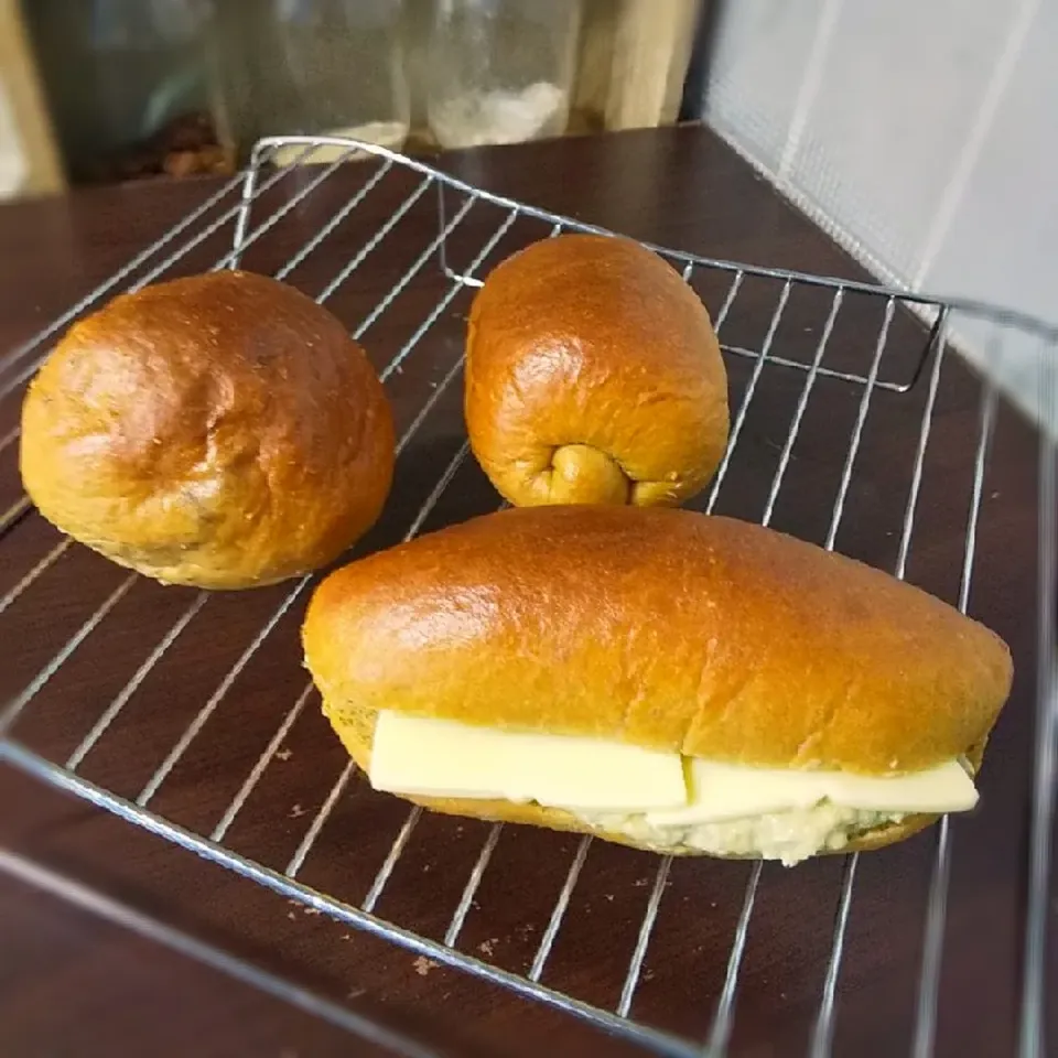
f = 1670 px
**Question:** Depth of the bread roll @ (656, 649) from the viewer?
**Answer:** 384 mm

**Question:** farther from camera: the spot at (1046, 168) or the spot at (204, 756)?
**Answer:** the spot at (1046, 168)

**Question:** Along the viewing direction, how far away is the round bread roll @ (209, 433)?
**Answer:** 406 mm

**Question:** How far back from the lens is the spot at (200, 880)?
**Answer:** 399 mm

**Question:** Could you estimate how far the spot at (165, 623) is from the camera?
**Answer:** 450 mm

